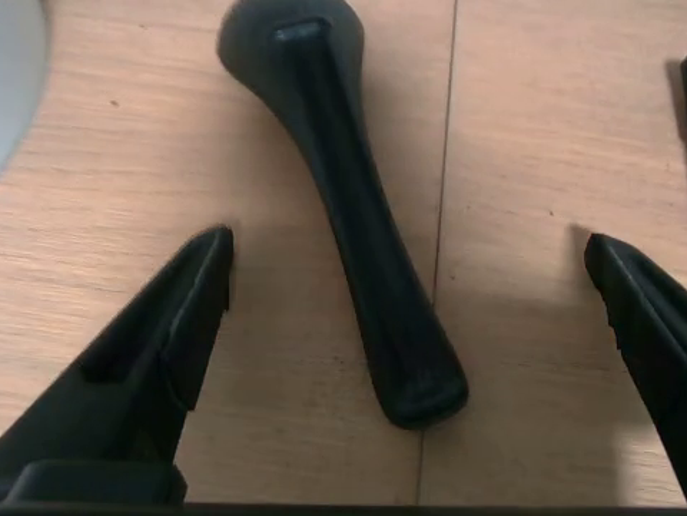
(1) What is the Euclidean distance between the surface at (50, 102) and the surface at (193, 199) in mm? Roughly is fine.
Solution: 61 mm or so.
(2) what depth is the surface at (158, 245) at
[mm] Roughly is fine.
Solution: Its depth is about 146 mm.
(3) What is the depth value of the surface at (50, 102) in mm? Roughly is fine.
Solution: 160 mm, roughly.
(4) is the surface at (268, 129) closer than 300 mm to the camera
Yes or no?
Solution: yes
